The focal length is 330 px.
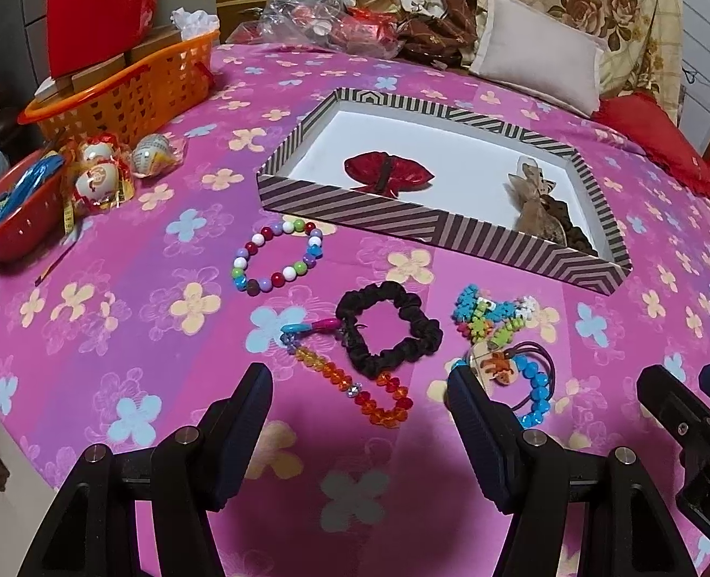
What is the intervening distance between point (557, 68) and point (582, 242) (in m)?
0.807

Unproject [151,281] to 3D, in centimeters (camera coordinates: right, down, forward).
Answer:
(-15.7, -0.5, 22.5)

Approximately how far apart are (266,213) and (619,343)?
32.4cm

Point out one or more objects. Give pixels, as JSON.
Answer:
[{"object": "orange bracelet", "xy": [363, 384]}]

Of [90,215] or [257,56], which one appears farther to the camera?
[257,56]

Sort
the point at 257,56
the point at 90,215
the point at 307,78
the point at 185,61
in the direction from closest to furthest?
the point at 90,215 → the point at 185,61 → the point at 307,78 → the point at 257,56

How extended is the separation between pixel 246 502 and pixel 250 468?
0.020 m

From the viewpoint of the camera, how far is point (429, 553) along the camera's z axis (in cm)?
12.9

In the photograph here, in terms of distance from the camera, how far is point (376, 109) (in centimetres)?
39.3

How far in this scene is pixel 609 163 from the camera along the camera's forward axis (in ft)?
1.415

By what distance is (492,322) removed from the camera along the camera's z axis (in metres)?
0.208

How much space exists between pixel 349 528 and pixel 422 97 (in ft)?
1.878

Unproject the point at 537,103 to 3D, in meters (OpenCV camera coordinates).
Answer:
(0.376, -0.383, 0.539)

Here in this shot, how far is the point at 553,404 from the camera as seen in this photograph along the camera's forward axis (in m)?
0.183

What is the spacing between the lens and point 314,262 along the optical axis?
239 millimetres

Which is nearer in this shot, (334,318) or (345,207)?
(334,318)

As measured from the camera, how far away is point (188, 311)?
212mm

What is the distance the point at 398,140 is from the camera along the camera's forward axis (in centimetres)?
36.3
